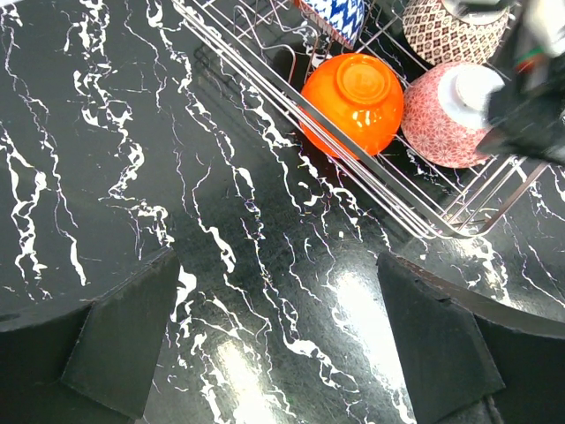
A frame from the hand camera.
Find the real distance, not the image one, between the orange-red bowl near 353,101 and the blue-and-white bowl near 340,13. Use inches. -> 3.3 inches
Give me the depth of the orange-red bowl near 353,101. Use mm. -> 311 millimetres
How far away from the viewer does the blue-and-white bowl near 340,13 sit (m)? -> 0.315 metres
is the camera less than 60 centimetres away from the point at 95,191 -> yes
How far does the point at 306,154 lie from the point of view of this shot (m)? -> 0.392 metres
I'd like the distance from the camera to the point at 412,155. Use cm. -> 39.5 centimetres
